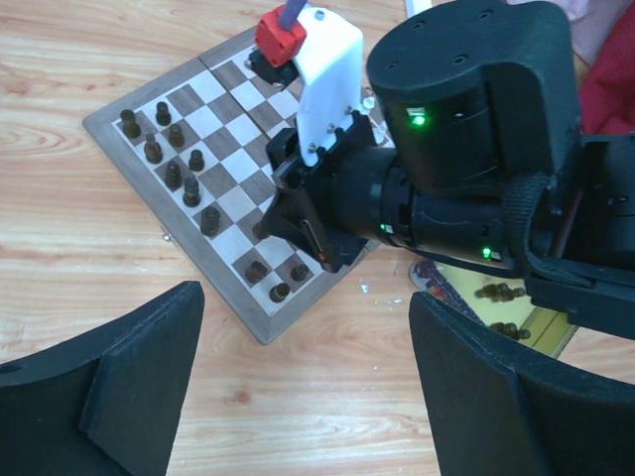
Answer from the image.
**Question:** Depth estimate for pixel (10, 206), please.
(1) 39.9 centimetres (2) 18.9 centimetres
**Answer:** 1

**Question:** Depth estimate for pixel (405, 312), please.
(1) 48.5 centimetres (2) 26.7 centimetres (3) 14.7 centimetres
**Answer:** 1

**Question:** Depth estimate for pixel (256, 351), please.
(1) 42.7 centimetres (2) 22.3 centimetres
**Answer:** 1

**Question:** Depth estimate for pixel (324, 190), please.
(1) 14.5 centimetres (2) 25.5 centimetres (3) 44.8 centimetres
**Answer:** 2

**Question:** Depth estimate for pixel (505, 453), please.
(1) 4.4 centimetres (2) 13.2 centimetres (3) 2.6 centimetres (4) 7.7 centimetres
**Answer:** 4

